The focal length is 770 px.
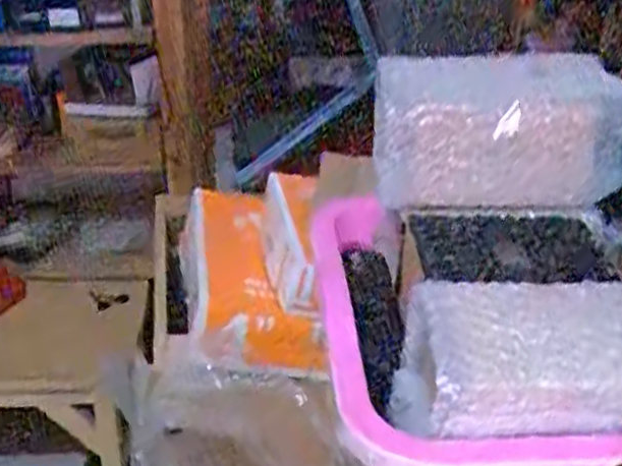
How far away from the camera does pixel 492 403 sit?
411 millimetres

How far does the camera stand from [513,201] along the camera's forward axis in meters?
0.56

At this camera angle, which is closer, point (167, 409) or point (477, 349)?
point (477, 349)

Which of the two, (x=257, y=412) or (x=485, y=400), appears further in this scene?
(x=257, y=412)

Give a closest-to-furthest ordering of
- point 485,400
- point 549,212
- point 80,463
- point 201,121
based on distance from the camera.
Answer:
point 485,400 < point 549,212 < point 201,121 < point 80,463

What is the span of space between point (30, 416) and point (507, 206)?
1.41m

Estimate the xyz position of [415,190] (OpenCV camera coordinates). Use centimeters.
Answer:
(7.7, -3.1, 56.8)

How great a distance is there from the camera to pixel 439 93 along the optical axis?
52.6 cm

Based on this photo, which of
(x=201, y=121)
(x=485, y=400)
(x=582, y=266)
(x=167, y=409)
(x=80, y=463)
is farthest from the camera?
(x=80, y=463)

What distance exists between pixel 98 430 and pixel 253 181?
1042mm

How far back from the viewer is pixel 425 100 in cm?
52.5

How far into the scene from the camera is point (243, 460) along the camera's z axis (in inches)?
29.36

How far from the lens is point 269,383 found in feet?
2.28

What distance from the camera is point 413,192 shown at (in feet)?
1.87

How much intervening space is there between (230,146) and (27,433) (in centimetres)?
119.5

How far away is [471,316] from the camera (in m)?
0.44

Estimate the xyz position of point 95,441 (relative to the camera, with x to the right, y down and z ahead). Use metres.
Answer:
(-0.476, 0.459, 1.688)

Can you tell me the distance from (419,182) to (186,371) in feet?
0.94

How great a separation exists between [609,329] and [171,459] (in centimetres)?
46.3

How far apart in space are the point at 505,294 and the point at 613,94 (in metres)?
0.18

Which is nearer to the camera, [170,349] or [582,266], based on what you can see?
[582,266]

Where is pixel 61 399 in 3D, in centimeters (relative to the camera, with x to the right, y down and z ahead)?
(-52.3, 34.9, 160.3)

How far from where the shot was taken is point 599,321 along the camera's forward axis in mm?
439
